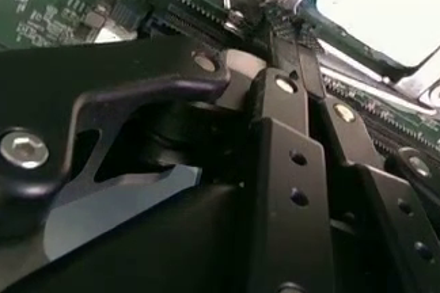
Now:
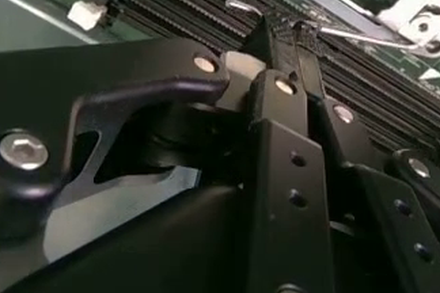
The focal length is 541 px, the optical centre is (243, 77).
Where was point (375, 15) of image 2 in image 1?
[393, 83]
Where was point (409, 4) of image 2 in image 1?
[430, 72]
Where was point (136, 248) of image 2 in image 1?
on the gripper
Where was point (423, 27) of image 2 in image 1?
out of view
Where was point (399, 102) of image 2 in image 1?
hidden
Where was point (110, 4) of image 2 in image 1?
hidden
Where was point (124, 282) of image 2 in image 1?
on the gripper
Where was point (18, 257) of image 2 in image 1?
on the gripper
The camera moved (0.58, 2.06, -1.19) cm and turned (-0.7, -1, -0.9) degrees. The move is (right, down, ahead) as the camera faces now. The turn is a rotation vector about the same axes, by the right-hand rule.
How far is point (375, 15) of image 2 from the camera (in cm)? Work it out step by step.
In image 1: (393, 83)
Lens distortion: small
With the camera's turn undone = (393, 83) rotated by (0.7, 1, 0.9) degrees = (403, 79)
Shift in y = 79 - 15 = 64 px
Pixels from centre = 79 - 77 = 2 px
Depth = (focal length · move down - pixels from centre · move ahead) / shift = (541 · 2.06 - 2 · (-1.19)) / 64 = (1114.46 - (-2.38)) / 64 = 1116.84 / 64 = 17.5 cm
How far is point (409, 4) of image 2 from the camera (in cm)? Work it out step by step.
In image 1: (430, 72)
Lens distortion: small
With the camera's turn undone = (430, 72) rotated by (0.7, 1, 0.9) degrees = (441, 68)
Shift in y = 68 - 4 = 64 px
Pixels from centre = 68 - 77 = -9 px
Depth = (focal length · move down - pixels from centre · move ahead) / shift = (541 · 2.06 - (-9) · (-1.19)) / 64 = (1114.46 - 10.71) / 64 = 1103.75 / 64 = 17.2 cm
